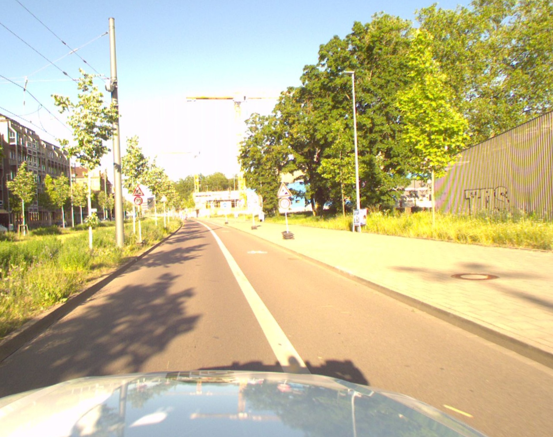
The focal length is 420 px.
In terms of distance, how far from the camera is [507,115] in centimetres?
3776

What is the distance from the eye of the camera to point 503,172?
1063 inches

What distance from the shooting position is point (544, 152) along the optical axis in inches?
935

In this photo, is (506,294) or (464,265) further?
(464,265)

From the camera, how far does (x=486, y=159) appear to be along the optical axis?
1123 inches

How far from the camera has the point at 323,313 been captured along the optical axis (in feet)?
21.8

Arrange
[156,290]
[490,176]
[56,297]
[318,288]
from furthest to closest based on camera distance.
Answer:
1. [490,176]
2. [318,288]
3. [156,290]
4. [56,297]

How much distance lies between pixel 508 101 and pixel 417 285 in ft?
145

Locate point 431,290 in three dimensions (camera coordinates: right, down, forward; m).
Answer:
(2.55, 1.22, 7.96)

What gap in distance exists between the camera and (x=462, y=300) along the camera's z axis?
705 cm

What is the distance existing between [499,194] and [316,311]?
23998 millimetres

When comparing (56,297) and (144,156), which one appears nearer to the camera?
(56,297)

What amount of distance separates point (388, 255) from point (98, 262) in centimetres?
839

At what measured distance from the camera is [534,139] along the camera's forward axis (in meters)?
24.3

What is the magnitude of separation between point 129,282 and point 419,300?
19.4 feet

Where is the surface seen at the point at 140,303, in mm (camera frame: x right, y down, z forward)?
(-2395, 1478, 7006)

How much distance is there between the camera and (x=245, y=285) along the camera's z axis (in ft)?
29.5

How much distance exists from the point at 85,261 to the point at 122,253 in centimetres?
408

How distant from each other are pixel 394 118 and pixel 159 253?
927 inches

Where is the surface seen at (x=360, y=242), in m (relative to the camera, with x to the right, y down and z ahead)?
(3.10, 0.93, 17.70)

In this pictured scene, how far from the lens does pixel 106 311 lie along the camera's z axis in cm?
637

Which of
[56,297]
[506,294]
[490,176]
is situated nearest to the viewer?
[56,297]

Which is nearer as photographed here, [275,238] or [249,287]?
[249,287]
